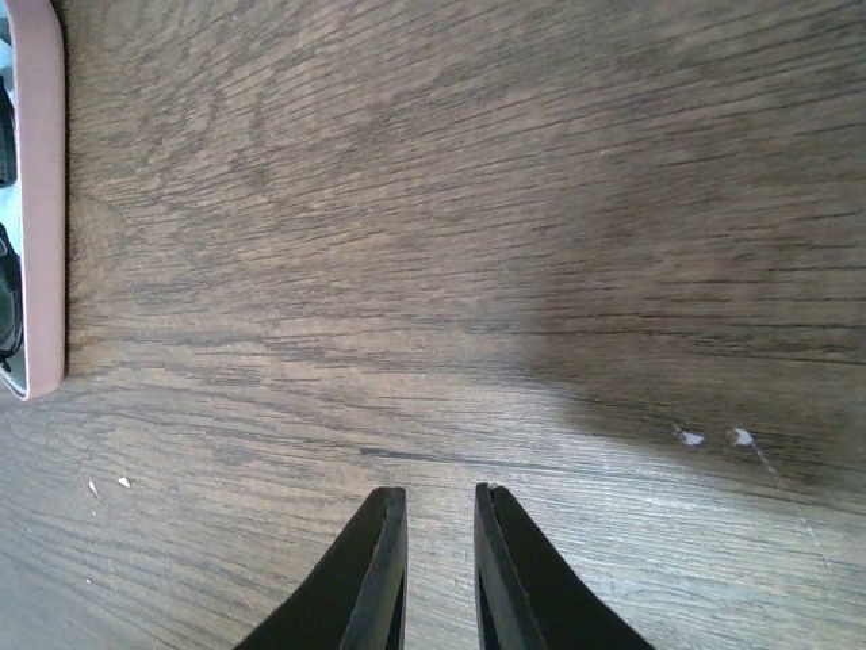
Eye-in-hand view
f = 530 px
[INFO] Image-frame vertical shift to point the fingers at the pink case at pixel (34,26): Up
[INFO] camera range to the pink case: 15.8 cm
[INFO] the pink case horizontal offset from tool tip: Left by 12.2 cm
